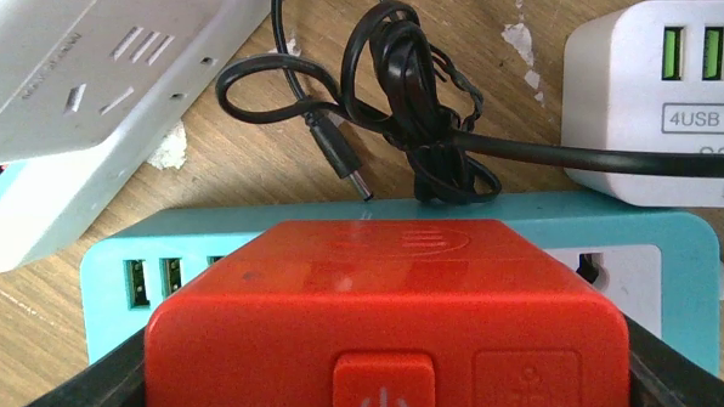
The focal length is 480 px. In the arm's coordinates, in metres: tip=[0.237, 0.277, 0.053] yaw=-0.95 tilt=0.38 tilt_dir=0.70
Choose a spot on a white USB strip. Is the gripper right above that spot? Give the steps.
White USB strip: at (673, 80)
Where the gripper would land: (387, 306)
Offset right in the picture: about 0.067 m
Offset up in the picture: about 0.046 m
Picture right, in the arm's axes = (cos(yaw), sin(yaw)) = (cos(-0.95), sin(-0.95)) = (0.582, -0.813)
Picture up, in the arm's axes = (-sin(yaw), cos(yaw)) = (0.813, 0.582)
Move = offset right * picture right + offset up * picture up = 0.067 * (0.582, -0.813) + 0.046 * (0.813, 0.582) = (0.076, -0.028) m
Goal = tip + move = (0.237, 0.277) + (0.076, -0.028) = (0.313, 0.249) m
Distance to move = sqrt(0.076^2 + (-0.028)^2) = 0.081 m
Lined up (within 0.02 m)? 0.081 >= 0.02, so no
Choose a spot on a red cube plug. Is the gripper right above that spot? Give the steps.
Red cube plug: at (383, 293)
Where the gripper would land: (387, 306)
Offset right in the picture: about 0.001 m
Offset up in the picture: about 0.017 m
Picture right, in the arm's axes = (cos(yaw), sin(yaw)) = (cos(-0.95), sin(-0.95)) = (0.582, -0.813)
Picture up, in the arm's axes = (-sin(yaw), cos(yaw)) = (0.813, 0.582)
Move = offset right * picture right + offset up * picture up = 0.001 * (0.582, -0.813) + 0.017 * (0.813, 0.582) = (0.014, 0.009) m
Goal = tip + move = (0.237, 0.277) + (0.014, 0.009) = (0.251, 0.286) m
Distance to move = sqrt(0.014^2 + 0.009^2) = 0.017 m
Lined up (within 0.02 m)? 0.017 < 0.02, so yes
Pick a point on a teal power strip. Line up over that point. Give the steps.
Teal power strip: at (650, 250)
Where the gripper would land: (387, 306)
Offset right in the picture: about 0.064 m
Offset up in the picture: about 0.005 m
Picture right, in the arm's axes = (cos(yaw), sin(yaw)) = (cos(-0.95), sin(-0.95)) = (0.582, -0.813)
Picture up, in the arm's axes = (-sin(yaw), cos(yaw)) = (0.813, 0.582)
Move = offset right * picture right + offset up * picture up = 0.064 * (0.582, -0.813) + 0.005 * (0.813, 0.582) = (0.041, -0.049) m
Goal = tip + move = (0.237, 0.277) + (0.041, -0.049) = (0.278, 0.228) m
Distance to move = sqrt(0.041^2 + (-0.049)^2) = 0.064 m
Lined up to begin with (within 0.02 m)? 0.064 >= 0.02, so no
